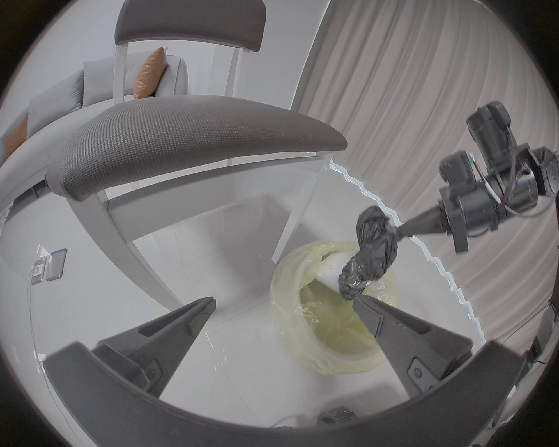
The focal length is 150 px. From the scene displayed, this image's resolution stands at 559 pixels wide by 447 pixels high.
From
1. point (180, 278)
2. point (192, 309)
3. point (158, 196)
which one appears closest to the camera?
point (192, 309)

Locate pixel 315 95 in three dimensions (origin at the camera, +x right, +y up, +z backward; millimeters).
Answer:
(412, 1501, -1375)

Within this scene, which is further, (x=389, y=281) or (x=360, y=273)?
(x=389, y=281)

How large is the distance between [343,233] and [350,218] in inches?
7.36

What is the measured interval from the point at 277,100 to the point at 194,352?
227.3 cm

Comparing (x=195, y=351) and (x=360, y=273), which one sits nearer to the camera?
(x=360, y=273)

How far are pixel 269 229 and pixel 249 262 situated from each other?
181 mm

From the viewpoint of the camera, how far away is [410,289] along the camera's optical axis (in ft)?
2.039

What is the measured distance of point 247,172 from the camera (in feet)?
0.531

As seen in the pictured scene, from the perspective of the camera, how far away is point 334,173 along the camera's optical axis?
139.2cm

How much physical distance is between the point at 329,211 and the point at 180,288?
2.689ft

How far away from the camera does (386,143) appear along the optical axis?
104.3 centimetres

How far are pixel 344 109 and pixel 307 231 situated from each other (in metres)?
1.371

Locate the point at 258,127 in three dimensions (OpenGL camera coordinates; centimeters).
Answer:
(-1.8, 8.6, -11.7)

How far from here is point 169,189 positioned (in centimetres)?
10.5

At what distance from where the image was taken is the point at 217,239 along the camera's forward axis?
1.770 feet

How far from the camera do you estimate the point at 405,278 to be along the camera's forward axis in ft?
2.187

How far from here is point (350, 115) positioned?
120.2 cm

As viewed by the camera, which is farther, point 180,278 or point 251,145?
point 180,278

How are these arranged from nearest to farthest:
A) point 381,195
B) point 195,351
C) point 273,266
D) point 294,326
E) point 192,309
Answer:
1. point 192,309
2. point 294,326
3. point 195,351
4. point 273,266
5. point 381,195

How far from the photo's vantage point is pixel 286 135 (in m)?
0.139

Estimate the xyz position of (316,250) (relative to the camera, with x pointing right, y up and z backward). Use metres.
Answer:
(0.073, -0.052, -0.299)

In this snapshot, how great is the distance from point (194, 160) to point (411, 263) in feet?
3.872
